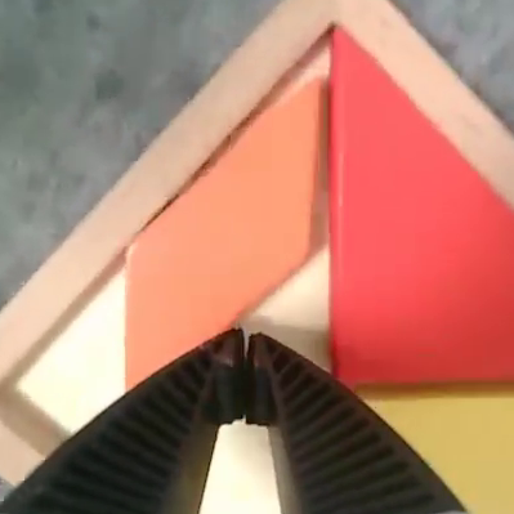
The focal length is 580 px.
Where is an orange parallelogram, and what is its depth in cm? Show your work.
Position in the image: (222, 247)
Edge pixels: (182, 192), (277, 286)
Span in pixels = √((277 - 182)² + (286 - 192)²) = 134 px
True span ≈ 2.8 cm
Distance from the camera = focal length × true span / span in pixels = 580 × 2.8 / 134 = 12.1 cm
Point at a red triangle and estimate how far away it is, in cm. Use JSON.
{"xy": [439, 255], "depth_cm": 11.6}
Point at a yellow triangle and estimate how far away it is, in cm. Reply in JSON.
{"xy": [504, 439], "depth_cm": 12.7}
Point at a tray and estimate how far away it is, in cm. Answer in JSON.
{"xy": [137, 196], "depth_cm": 11.8}
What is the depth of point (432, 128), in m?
0.11
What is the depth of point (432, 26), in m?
0.12
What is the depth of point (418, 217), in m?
0.11
